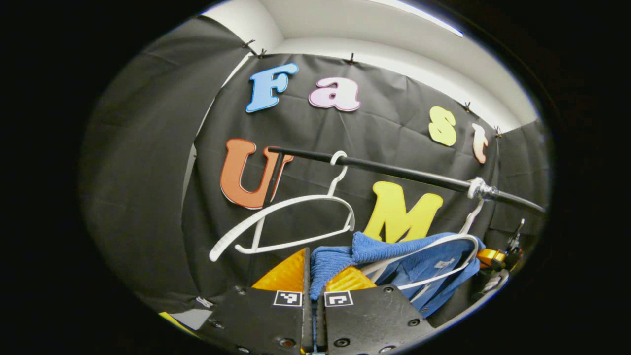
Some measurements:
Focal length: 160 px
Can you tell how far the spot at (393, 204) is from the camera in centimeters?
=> Approximately 51.1cm
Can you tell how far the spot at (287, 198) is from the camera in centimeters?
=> Approximately 56.6cm
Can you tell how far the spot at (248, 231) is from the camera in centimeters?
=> Approximately 58.9cm
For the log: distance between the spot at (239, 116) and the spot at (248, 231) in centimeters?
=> Approximately 56.5cm
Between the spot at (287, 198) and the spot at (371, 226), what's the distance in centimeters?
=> Approximately 32.8cm
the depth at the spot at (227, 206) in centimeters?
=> Approximately 58.6cm
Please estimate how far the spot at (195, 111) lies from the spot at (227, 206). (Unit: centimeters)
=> Approximately 50.3cm
